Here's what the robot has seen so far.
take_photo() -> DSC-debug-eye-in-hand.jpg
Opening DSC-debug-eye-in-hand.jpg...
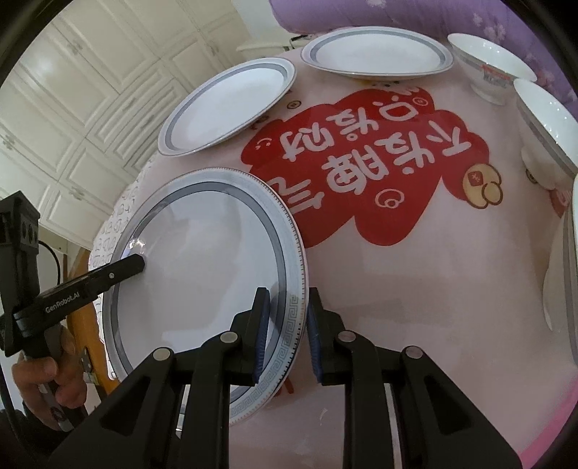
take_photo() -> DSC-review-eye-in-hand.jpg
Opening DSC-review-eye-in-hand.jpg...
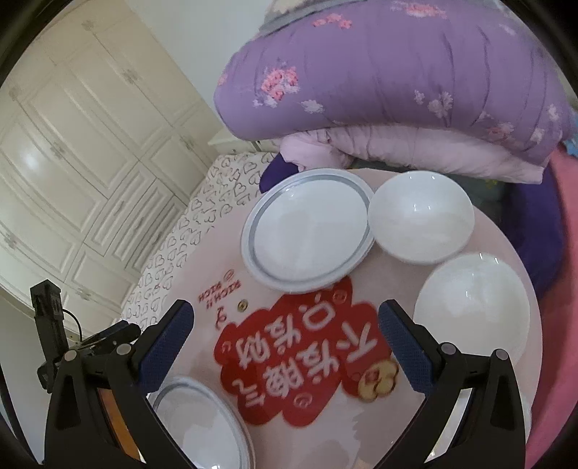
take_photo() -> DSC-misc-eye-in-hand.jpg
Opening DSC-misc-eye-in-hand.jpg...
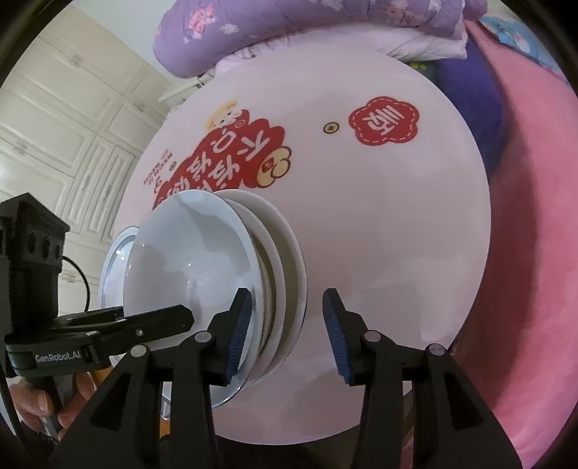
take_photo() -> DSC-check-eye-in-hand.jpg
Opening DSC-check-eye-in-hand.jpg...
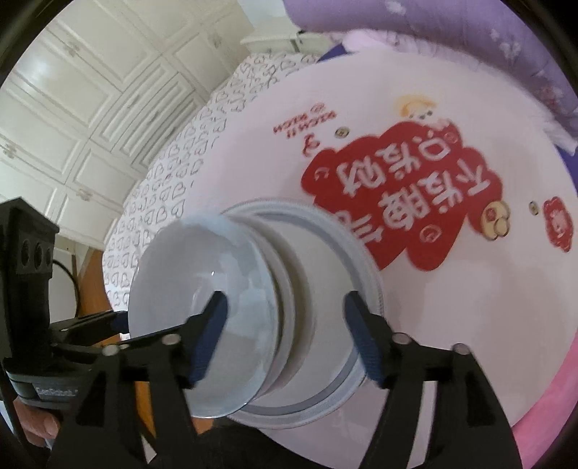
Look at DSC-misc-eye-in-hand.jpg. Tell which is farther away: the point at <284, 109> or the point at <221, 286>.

the point at <284, 109>

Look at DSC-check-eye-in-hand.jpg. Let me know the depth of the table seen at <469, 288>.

14.3 centimetres

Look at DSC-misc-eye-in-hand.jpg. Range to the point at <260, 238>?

12.1 centimetres

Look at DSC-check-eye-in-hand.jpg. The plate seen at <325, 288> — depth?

17.8 centimetres

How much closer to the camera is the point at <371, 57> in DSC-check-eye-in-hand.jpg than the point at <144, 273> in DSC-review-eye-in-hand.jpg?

103.1 centimetres

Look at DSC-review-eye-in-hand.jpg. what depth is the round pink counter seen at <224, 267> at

35.8 centimetres

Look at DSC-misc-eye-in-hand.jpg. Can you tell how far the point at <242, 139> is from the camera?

25.8 centimetres

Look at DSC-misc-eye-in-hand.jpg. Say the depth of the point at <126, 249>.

26.2 centimetres

